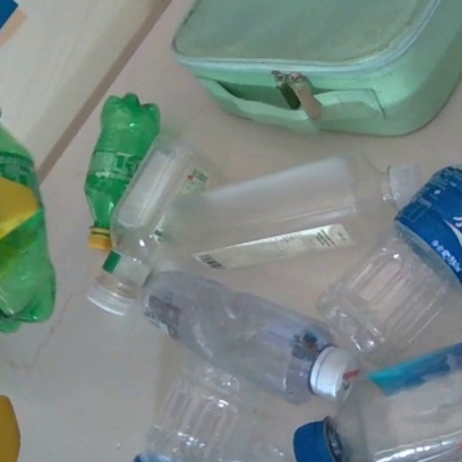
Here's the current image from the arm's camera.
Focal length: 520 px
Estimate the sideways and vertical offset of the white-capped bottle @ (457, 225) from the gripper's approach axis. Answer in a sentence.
To line the gripper up with the white-capped bottle @ (457, 225) in its own frame, it should move 10.5 centimetres right and 5.3 centimetres down.
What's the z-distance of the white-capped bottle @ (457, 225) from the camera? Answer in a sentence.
From the lens, the white-capped bottle @ (457, 225) is about 29.2 centimetres away.
